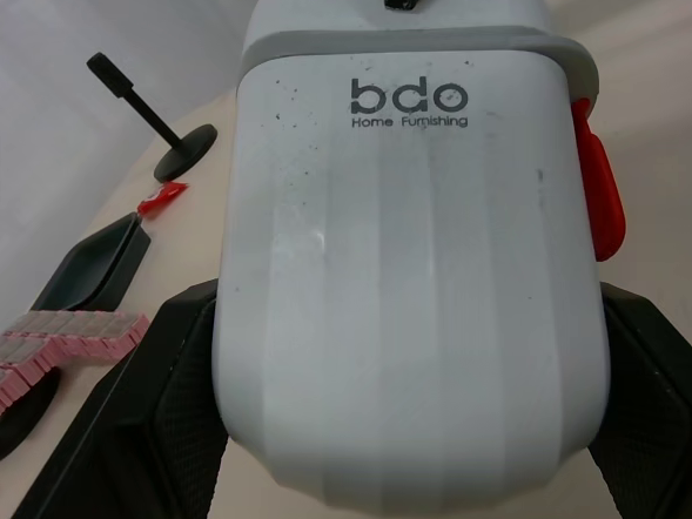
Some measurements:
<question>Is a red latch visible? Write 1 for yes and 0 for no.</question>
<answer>1</answer>
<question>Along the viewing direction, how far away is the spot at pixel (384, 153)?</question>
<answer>7.3cm.</answer>
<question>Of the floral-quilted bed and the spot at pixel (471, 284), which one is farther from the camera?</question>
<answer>No floral-quilted bed in view, so I can't say.</answer>
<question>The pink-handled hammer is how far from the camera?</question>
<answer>I don't see the pink-handled hammer anywhere in the frame.</answer>
